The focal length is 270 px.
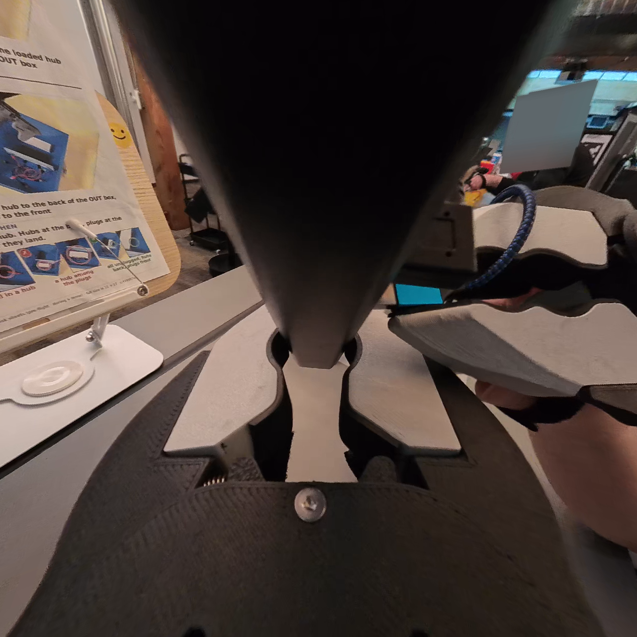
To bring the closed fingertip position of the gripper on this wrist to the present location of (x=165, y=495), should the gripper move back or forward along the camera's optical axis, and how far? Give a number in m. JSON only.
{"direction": "back", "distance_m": 0.089}

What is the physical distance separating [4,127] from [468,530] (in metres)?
0.412

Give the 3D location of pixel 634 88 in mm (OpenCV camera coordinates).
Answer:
(4952, -3600, 4188)

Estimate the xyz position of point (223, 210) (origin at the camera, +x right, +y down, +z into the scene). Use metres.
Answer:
(-0.015, -0.017, 0.042)

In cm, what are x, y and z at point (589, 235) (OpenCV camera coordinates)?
(10.2, -3.1, 10.0)

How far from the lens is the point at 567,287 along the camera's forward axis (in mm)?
116

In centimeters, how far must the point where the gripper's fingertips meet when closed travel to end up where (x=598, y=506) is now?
29.4

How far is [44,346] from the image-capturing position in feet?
3.981

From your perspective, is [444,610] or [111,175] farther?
[111,175]

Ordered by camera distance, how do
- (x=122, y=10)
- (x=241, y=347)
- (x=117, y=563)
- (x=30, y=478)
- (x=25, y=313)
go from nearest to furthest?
(x=122, y=10) < (x=117, y=563) < (x=241, y=347) < (x=25, y=313) < (x=30, y=478)

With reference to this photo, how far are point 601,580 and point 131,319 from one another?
70.5 centimetres

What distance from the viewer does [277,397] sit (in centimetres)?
7.5

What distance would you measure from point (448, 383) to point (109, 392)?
0.429 meters

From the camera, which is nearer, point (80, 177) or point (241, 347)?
point (241, 347)

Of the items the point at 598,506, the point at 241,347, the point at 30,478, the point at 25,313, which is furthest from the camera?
the point at 30,478

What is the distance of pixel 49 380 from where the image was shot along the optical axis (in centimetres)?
35.4

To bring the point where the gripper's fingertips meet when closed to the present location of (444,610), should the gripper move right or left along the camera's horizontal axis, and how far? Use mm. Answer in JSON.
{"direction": "right", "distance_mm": 19}

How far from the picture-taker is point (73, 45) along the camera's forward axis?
263 mm

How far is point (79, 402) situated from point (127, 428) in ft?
1.262

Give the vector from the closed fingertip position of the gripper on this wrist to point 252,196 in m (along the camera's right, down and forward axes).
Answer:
(-0.008, -0.006, -0.110)

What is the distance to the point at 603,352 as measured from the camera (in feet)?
0.266

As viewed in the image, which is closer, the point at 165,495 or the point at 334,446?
the point at 165,495

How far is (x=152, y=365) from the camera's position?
0.406 meters

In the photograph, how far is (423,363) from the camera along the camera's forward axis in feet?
0.286

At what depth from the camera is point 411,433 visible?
66 millimetres

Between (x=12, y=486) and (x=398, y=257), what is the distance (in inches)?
16.69

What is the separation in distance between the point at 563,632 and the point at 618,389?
0.071m
